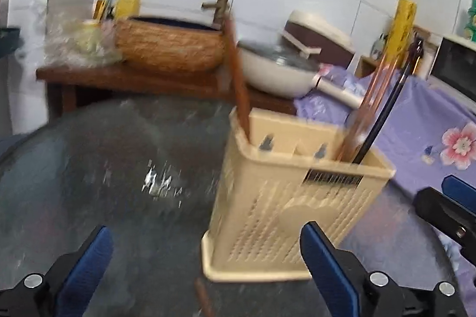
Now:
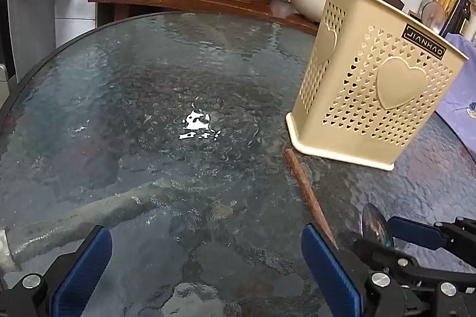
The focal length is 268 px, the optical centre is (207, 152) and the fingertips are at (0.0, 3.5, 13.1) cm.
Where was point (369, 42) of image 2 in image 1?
[265, 192]
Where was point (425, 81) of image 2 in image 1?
[339, 207]
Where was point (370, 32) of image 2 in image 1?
[266, 185]
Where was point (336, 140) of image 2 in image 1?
[248, 266]
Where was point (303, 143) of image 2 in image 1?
[215, 269]
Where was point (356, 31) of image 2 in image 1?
[249, 186]
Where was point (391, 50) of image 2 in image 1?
[293, 193]
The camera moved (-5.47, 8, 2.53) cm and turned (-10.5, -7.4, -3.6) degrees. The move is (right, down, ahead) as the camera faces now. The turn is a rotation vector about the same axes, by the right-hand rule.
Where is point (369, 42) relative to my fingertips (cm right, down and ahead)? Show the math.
In image 1: (265, 192)
Lens distortion: too large to triangulate
Depth by eye ≈ 15.8 cm
Right of the camera ≈ 11.9 cm
Down from the camera ≈ -8.1 cm
From the fingertips = (right, down, depth) − fingertips = (11.9, -8.1, 15.8) − (0.0, 3.5, 13.1) = (11.9, -11.6, 2.7) cm
Between the fingers? no
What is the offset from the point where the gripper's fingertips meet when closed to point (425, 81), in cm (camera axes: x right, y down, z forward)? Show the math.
In image 1: (339, 207)
Lens distortion: too large to triangulate
Depth by eye ≈ 16.8 cm
Right of the camera ≈ 19.0 cm
Down from the camera ≈ -6.2 cm
From the fingertips = (right, down, depth) − fingertips = (19.0, -6.2, 16.8) − (0.0, 3.5, 13.1) = (19.0, -9.7, 3.7) cm
Between the fingers? no
